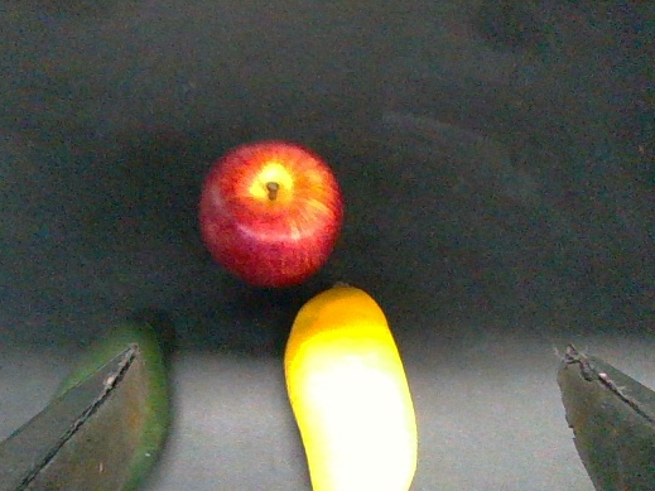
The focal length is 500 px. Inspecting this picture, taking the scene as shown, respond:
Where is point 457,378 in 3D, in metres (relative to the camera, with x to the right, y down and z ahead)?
(0.072, 0.074, 0.283)

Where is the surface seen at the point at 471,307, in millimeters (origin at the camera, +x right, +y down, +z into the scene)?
(84, 36, 298)

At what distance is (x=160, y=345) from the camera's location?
26.7 cm

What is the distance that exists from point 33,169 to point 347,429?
0.240 metres

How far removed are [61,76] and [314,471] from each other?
0.957 ft

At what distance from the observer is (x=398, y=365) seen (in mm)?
249

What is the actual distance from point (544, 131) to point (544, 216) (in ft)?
0.208

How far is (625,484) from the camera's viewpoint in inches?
3.32

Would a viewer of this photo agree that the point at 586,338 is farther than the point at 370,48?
No

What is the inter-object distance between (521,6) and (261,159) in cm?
26.5

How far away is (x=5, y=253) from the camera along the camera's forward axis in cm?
27.7

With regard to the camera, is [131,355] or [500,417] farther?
[500,417]

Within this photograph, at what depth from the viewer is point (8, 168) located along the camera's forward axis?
296 mm

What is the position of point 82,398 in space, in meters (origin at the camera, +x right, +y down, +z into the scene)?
(-0.039, 0.024, 0.078)

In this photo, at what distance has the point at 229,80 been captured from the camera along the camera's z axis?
336 millimetres

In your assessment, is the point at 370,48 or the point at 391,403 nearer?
the point at 391,403

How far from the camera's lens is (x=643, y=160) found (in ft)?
1.140

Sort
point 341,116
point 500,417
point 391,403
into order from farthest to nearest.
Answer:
point 341,116 → point 500,417 → point 391,403

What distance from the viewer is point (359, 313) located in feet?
0.829

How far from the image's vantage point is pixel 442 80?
0.353m

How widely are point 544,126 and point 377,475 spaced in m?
0.254

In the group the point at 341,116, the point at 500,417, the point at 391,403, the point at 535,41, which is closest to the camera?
the point at 391,403

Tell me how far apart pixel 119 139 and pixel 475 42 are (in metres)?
0.259
